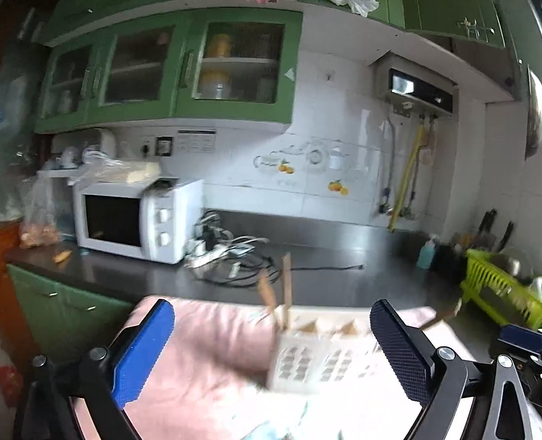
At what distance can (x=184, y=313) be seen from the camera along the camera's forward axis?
496 mm

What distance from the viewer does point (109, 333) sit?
1.912 feet

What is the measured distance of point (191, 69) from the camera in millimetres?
623

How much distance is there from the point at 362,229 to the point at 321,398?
0.885 meters

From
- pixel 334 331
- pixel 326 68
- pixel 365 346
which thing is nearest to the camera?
pixel 365 346

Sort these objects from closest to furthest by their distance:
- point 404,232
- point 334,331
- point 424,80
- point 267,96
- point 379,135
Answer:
1. point 334,331
2. point 267,96
3. point 424,80
4. point 379,135
5. point 404,232

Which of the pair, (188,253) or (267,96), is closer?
(267,96)

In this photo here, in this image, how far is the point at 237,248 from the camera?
91.5cm

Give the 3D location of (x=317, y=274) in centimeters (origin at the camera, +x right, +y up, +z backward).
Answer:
(16.2, -18.6, -81.6)

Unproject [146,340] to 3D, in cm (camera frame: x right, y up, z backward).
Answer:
(-4.9, -4.6, -7.8)

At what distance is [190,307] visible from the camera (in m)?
0.525

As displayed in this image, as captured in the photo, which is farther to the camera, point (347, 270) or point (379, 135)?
point (379, 135)

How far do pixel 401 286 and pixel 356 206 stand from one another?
0.435 metres

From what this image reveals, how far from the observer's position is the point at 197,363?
362 mm

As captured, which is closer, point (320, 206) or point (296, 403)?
point (296, 403)

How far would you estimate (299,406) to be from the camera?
298mm

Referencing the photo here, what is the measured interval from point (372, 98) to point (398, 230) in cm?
64.9

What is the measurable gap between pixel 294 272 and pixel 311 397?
517 millimetres

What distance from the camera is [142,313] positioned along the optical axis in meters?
0.463

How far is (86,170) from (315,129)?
915 mm

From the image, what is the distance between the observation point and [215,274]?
733 mm

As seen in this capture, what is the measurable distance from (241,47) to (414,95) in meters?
0.684

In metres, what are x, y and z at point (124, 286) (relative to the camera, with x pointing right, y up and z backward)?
(-0.416, -0.182, -0.585)
